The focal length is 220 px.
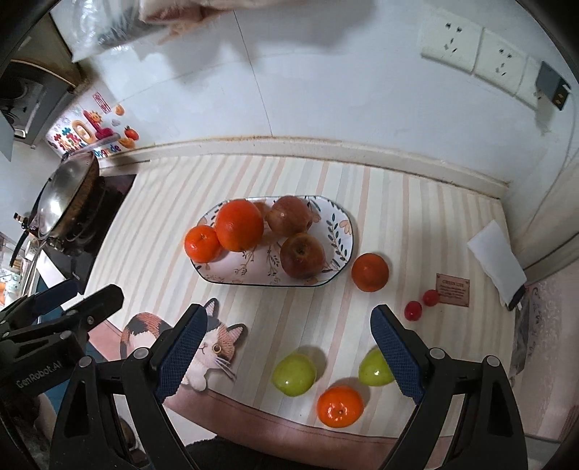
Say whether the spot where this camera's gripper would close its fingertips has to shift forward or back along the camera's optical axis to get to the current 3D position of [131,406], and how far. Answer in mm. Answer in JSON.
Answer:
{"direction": "back", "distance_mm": 88}

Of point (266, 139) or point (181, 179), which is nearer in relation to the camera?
point (266, 139)

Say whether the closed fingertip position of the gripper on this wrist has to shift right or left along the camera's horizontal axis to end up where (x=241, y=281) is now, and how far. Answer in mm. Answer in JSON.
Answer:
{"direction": "left", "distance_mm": 73}

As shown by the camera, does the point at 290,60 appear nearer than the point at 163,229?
Yes

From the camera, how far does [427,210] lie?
0.357 metres

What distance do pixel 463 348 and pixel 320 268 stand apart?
0.913 feet

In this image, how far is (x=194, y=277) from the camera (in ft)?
1.238

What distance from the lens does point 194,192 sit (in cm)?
46.8

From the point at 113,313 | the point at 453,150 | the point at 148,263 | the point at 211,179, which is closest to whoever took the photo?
the point at 113,313

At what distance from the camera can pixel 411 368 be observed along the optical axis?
6.4 centimetres

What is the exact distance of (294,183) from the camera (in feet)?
1.401

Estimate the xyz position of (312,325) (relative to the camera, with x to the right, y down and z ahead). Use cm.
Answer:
(3.5, 11.8, 31.3)

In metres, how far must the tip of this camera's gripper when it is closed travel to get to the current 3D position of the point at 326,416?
0.206

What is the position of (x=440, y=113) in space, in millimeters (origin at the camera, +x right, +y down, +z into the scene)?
(254, -219, 258)

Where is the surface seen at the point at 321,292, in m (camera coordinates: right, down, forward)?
(0.051, 0.071, 0.332)

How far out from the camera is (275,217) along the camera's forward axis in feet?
1.066

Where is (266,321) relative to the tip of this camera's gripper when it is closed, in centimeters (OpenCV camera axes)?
(-3.4, 7.9, 19.7)

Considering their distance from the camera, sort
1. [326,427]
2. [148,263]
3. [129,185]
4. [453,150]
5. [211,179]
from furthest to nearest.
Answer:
1. [129,185]
2. [211,179]
3. [148,263]
4. [453,150]
5. [326,427]

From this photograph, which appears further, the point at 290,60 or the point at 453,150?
the point at 453,150

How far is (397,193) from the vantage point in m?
0.382

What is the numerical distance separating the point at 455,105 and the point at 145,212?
2.265 feet

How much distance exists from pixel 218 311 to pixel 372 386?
26.7cm

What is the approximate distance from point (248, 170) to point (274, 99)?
171mm

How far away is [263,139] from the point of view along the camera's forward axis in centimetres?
43.8

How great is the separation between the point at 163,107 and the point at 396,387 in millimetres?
706

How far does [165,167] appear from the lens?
53.3 cm

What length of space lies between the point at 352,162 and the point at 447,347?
0.391 metres
